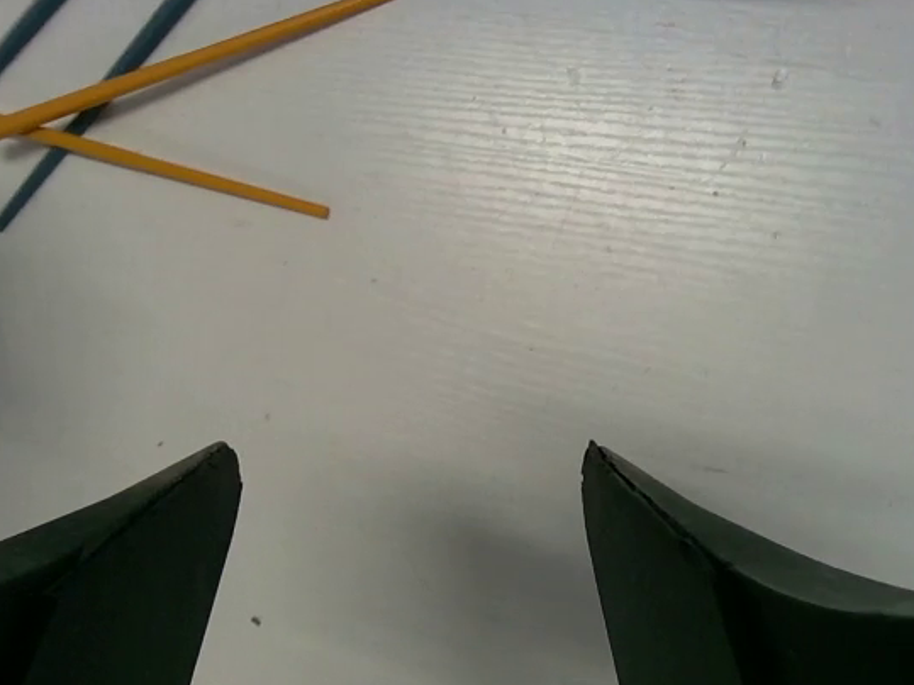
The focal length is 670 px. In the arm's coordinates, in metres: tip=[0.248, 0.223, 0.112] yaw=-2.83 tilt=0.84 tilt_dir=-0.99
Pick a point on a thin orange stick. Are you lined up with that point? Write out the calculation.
Thin orange stick: pixel (95, 150)
Where the gripper would land if it went straight down: (498, 411)
Offset right in the picture ≈ -0.166 m
Offset up in the picture ≈ 0.104 m
Picture right, in the arm's axes = (cos(yaw), sin(yaw)) = (cos(-2.83), sin(-2.83)) = (-0.952, -0.307)
Picture up, in the arm's axes = (-sin(yaw), cos(yaw)) = (0.307, -0.952)
Move = offset right × picture right + offset up × picture up = -0.166 × (-0.952, -0.307) + 0.104 × (0.307, -0.952) = (0.190, -0.048) m
Goal = tip + move = (0.248, 0.223) + (0.190, -0.048) = (0.438, 0.175) m
Length of the move = √(0.190² + (-0.048)²) = 0.196 m
Lined up (within 0.02 m)? 0.196 ≥ 0.02, so no
